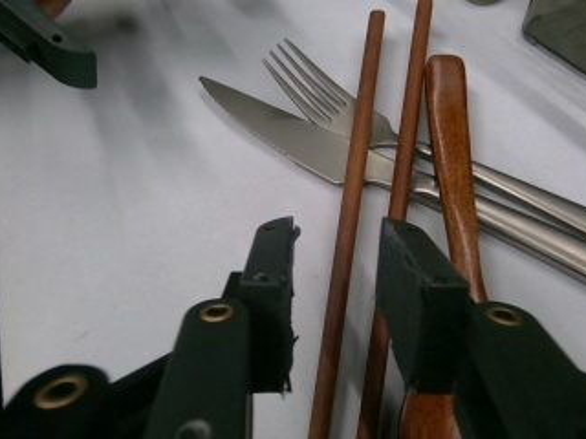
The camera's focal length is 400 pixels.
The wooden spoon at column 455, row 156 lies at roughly 14.4 centimetres from the camera.
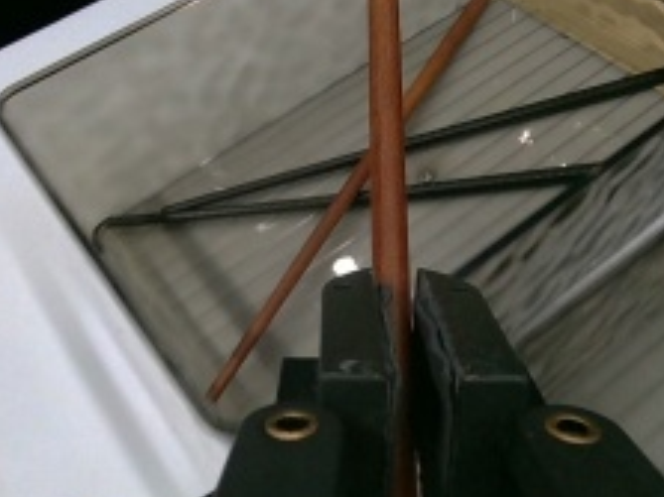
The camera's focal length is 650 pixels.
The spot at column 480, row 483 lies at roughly 7.2 centimetres from the camera.
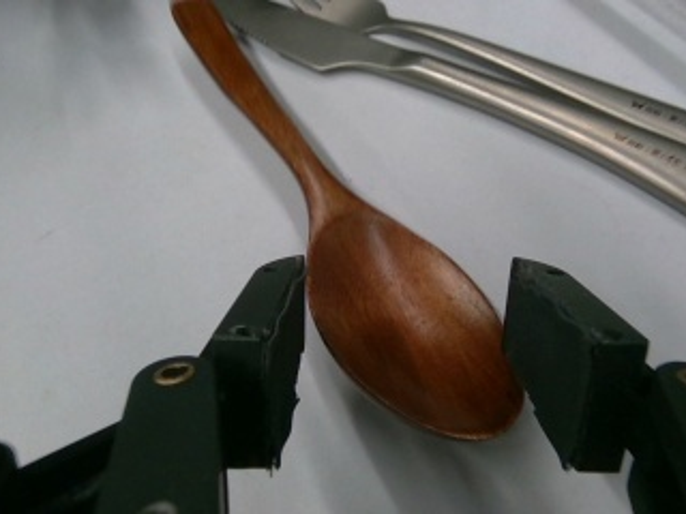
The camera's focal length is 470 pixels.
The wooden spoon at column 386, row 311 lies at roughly 9.8 centimetres from the camera.
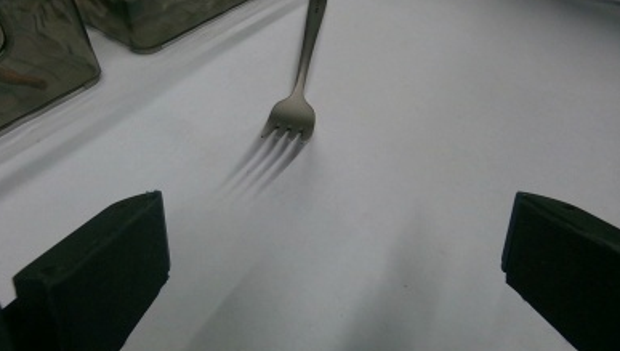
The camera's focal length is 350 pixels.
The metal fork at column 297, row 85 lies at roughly 19.9 centimetres from the camera.
